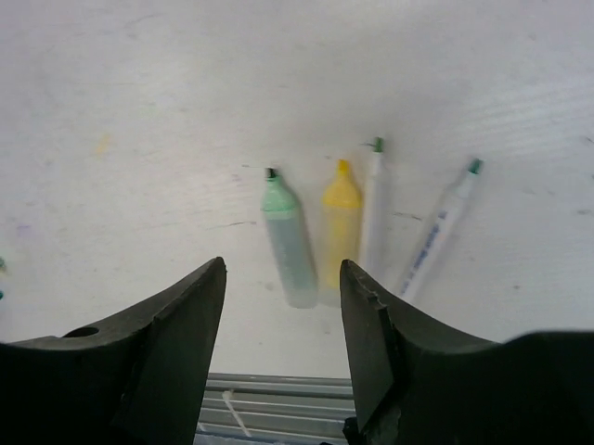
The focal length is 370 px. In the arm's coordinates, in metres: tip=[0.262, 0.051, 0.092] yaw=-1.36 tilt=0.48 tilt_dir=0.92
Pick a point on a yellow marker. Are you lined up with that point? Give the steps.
Yellow marker: at (341, 201)
Where the gripper would land: (327, 197)
Error right in the picture ~ 0.008 m
Error up in the picture ~ -0.001 m
Picture right, in the arm's axes = (cos(yaw), sin(yaw)) = (cos(-1.36), sin(-1.36)) = (0.209, -0.978)
Picture up, in the arm's axes = (-sin(yaw), cos(yaw)) = (0.978, 0.209)
Move = error right * picture right + error up * picture up = 0.008 * (0.209, -0.978) + (-0.001) * (0.978, 0.209) = (0.001, -0.008) m
Target = tip + move = (0.262, 0.051) + (0.001, -0.008) = (0.263, 0.043) m
Distance to move = sqrt(0.001**2 + (-0.008)**2) = 0.008 m
Lined up (within 0.02 m)? 0.008 < 0.02, so yes
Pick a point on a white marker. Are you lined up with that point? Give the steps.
White marker: at (452, 201)
Where the gripper would land: (327, 197)
Error right in the picture ~ 0.066 m
Error up in the picture ~ 0.004 m
Picture right, in the arm's axes = (cos(yaw), sin(yaw)) = (cos(-1.36), sin(-1.36)) = (0.209, -0.978)
Picture up, in the arm's axes = (-sin(yaw), cos(yaw)) = (0.978, 0.209)
Move = error right * picture right + error up * picture up = 0.066 * (0.209, -0.978) + 0.004 * (0.978, 0.209) = (0.018, -0.064) m
Target = tip + move = (0.262, 0.051) + (0.018, -0.064) = (0.280, -0.013) m
Distance to move = sqrt(0.018**2 + (-0.064)**2) = 0.066 m
Lined up (within 0.02 m)? 0.066 >= 0.02, so no
